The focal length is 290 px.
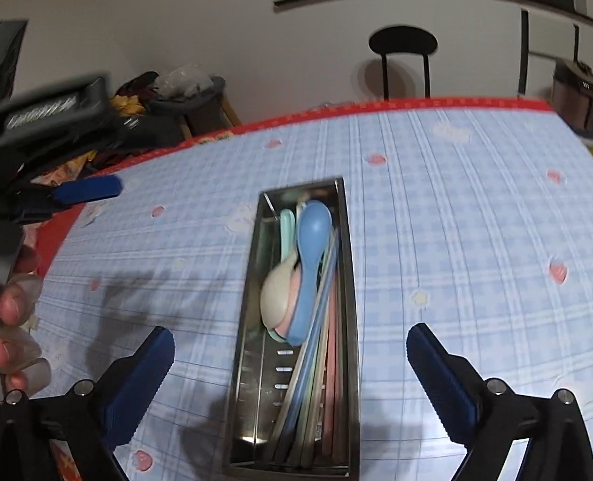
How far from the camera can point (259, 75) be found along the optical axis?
1.114 metres

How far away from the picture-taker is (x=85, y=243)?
0.468 meters

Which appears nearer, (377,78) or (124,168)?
(124,168)

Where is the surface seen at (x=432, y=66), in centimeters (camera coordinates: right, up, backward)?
(58.6, 74.5, -97.0)

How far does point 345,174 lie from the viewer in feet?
1.220

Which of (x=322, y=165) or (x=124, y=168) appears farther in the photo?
(x=124, y=168)

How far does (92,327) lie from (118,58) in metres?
1.299

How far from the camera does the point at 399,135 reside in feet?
1.308

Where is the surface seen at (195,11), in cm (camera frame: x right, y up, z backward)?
(-41.6, 96.6, -87.4)

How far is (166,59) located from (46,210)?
4.202ft

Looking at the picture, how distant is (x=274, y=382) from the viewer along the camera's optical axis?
0.754ft

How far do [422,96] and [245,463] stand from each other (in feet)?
4.439

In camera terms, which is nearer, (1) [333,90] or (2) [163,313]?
(2) [163,313]

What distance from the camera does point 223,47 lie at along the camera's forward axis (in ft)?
3.316

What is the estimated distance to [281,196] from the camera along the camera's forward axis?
32.6 centimetres

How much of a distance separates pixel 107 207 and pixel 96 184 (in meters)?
0.425

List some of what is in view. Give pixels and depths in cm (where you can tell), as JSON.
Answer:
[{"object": "rice cooker", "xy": [581, 97]}, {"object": "blue checked tablecloth", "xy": [478, 237], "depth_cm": 25.9}, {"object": "black stool", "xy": [403, 43], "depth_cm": 77.9}, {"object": "mint spoon", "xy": [288, 226], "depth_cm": 32.4}, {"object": "blue spoon", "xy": [309, 261], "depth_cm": 27.1}, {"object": "beige spoon", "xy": [275, 294], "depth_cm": 25.1}]

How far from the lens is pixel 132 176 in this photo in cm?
57.8
